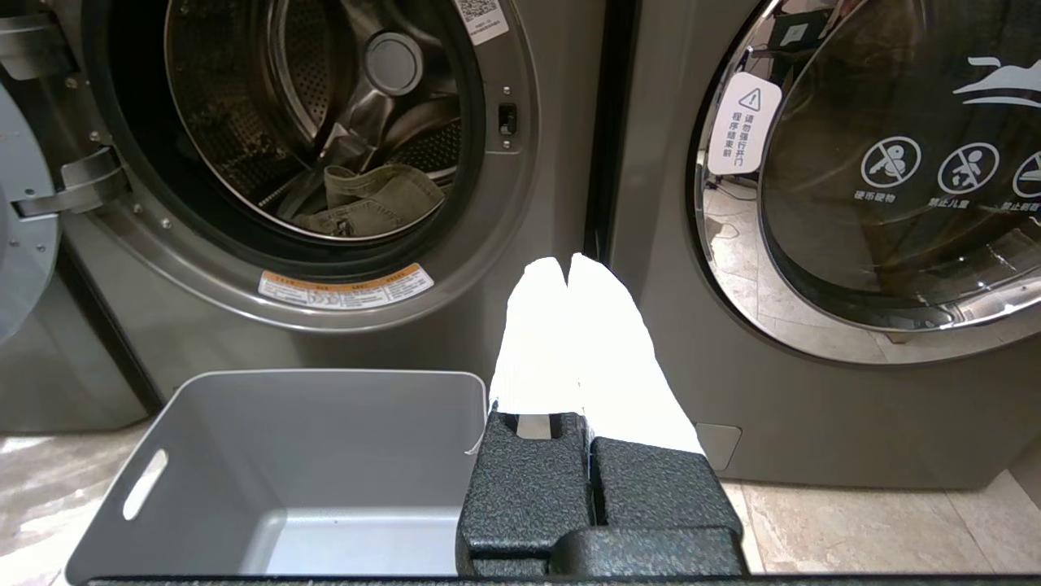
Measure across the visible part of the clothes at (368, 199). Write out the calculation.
Physical size ~ 9.7 cm
Edges: (367, 173), (370, 236)
Size in the image = sqrt((370 - 367)**2 + (236 - 173)**2) = 63 px
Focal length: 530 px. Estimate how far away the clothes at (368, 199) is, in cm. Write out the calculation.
Depth = focal length * physical size / size in the image = 530 * 9.7 / 63 = 81.6 cm
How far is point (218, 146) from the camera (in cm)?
77.7
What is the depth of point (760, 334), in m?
0.697
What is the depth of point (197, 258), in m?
0.724
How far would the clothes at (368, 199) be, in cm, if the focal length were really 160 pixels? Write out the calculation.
Depth = focal length * physical size / size in the image = 160 * 9.7 / 63 = 24.6 cm
